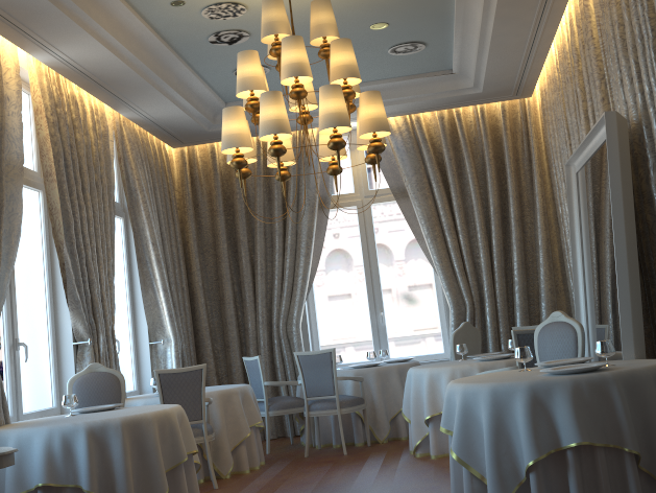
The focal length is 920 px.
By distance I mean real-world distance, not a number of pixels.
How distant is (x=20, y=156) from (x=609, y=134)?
493 cm

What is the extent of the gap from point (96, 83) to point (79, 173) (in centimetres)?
95

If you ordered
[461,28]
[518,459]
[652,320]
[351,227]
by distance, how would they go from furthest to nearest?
[351,227] → [461,28] → [652,320] → [518,459]

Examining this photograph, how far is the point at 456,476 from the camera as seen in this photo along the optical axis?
624 cm

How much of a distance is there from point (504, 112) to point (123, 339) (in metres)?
5.78

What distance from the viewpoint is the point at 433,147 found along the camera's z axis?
495 inches

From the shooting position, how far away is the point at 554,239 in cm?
1232

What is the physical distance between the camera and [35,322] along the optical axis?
362 inches

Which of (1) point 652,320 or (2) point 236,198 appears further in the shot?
(2) point 236,198

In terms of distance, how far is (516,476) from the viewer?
576cm

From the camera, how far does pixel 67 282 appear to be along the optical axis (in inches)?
347

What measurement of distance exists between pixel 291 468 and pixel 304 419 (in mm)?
1782

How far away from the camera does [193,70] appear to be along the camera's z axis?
1022 cm

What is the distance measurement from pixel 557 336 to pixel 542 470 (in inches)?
75.3

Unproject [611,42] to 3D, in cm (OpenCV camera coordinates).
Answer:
(228, -164, 741)

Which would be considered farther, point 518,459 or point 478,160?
point 478,160

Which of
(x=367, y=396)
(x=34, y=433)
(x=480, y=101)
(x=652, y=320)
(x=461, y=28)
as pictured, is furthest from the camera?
(x=480, y=101)

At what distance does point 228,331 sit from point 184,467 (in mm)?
5339

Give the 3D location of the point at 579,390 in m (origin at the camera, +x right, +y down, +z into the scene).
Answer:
(1.49, 0.85, 5.62)

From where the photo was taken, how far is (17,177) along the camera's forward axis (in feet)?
26.1

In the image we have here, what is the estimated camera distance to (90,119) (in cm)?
995

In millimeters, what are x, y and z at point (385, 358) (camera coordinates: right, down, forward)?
(772, 1510, 12668)
